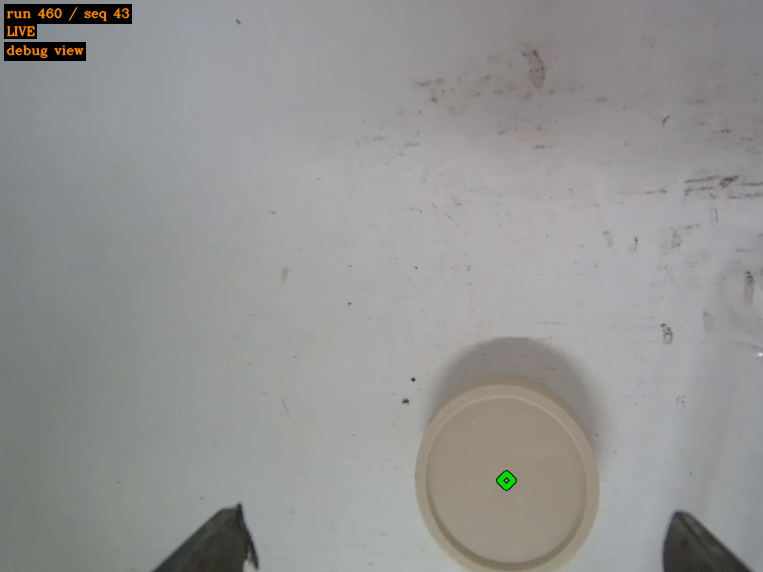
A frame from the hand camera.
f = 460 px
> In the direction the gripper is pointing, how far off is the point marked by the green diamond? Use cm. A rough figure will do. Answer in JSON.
{"answer_cm": 8}
